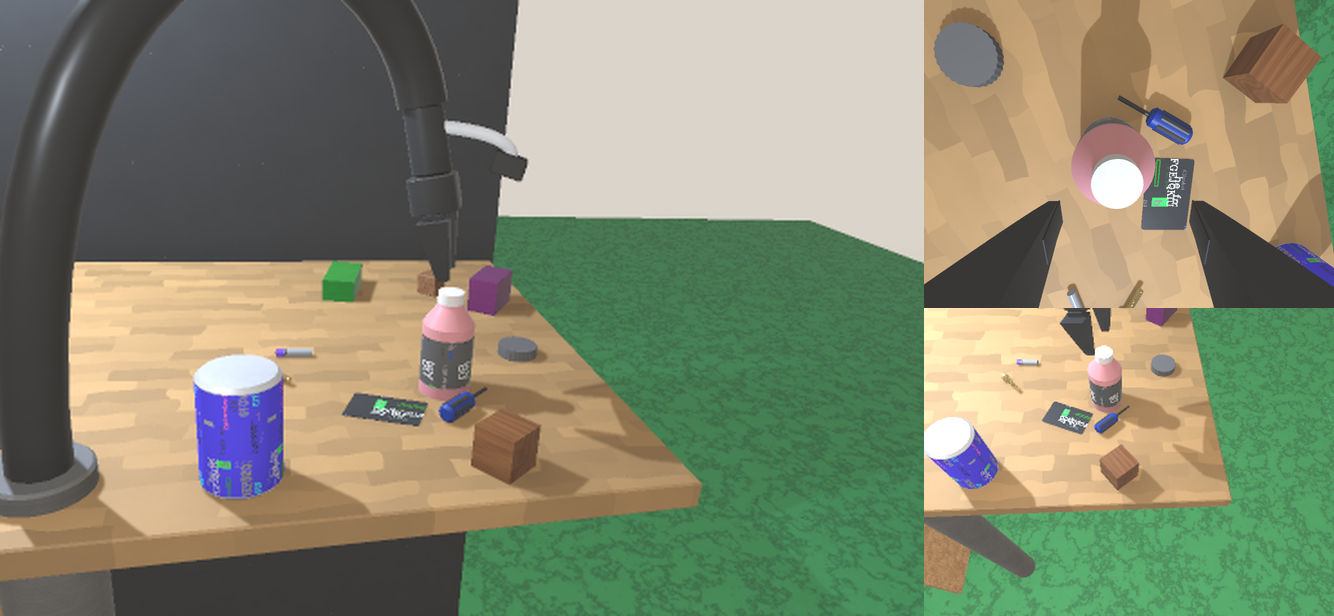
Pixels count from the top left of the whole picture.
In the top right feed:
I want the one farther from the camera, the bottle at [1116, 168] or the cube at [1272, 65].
The cube.
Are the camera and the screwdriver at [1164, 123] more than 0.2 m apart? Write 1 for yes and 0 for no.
1
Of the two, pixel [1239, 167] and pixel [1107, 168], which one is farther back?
Pixel [1239, 167].
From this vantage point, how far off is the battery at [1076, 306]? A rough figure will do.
Approximately 0.28 m.
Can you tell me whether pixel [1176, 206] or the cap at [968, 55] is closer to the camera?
The cap at [968, 55].
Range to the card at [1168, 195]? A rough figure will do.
Approximately 0.28 m.
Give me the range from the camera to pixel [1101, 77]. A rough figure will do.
Approximately 0.24 m.
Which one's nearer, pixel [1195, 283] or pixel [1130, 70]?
Pixel [1130, 70].
